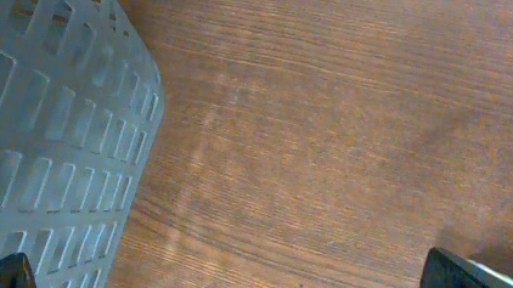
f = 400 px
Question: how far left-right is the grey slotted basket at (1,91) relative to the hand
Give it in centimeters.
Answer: From here, 9.1 centimeters to the left.

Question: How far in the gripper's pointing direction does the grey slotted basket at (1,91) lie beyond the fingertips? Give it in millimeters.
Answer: About 77 millimeters.

